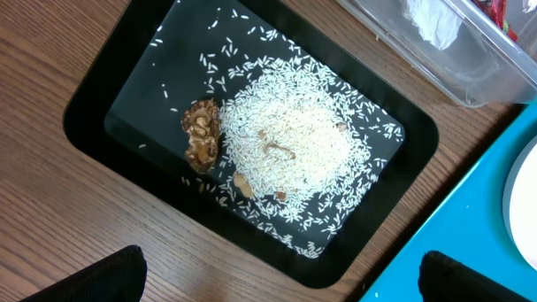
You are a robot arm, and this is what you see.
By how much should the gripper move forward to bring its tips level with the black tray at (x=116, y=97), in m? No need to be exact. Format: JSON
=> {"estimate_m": 0.18}
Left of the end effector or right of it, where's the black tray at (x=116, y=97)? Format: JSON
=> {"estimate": "left"}
